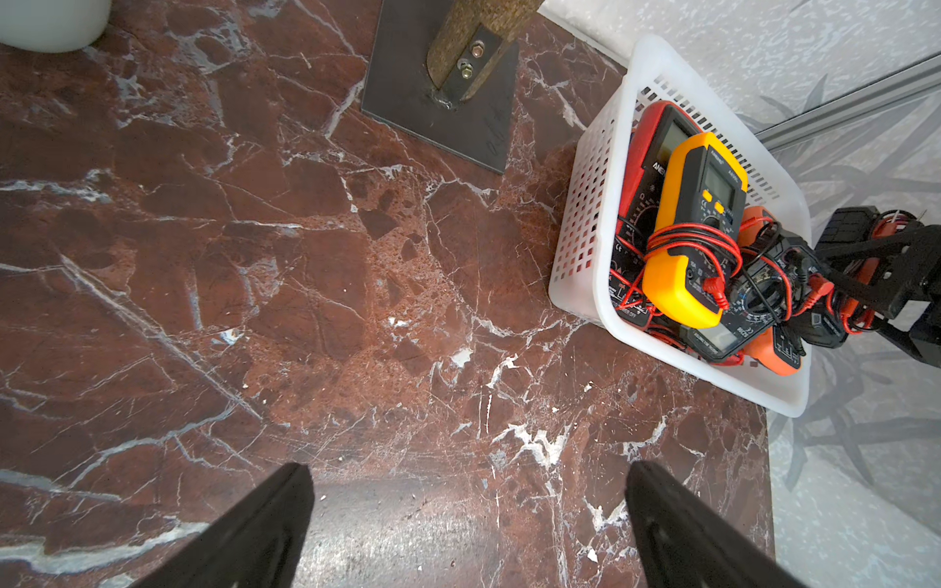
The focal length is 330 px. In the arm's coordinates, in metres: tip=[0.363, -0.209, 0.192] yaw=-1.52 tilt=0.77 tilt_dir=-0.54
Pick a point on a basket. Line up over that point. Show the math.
Basket: pixel (586, 229)
Where the gripper would land: (357, 395)
Error right in the picture ~ 0.179 m
Error up in the picture ~ 0.129 m
Picture right, in the arm's axes = (cos(yaw), sin(yaw)) = (cos(-1.52), sin(-1.52)) = (0.051, -0.999)
Picture up, in the arm's axes = (-sin(yaw), cos(yaw)) = (0.999, 0.051)
Move = error right * picture right + error up * picture up = 0.179 * (0.051, -0.999) + 0.129 * (0.999, 0.051) = (0.138, -0.172) m
New position = tip + move = (0.363, -0.209) + (0.138, -0.172) = (0.501, -0.381) m
Distance to move = sqrt(0.138**2 + (-0.172)**2) = 0.221 m
Lined up before moving (within 0.02 m)? 0.221 >= 0.02, so no
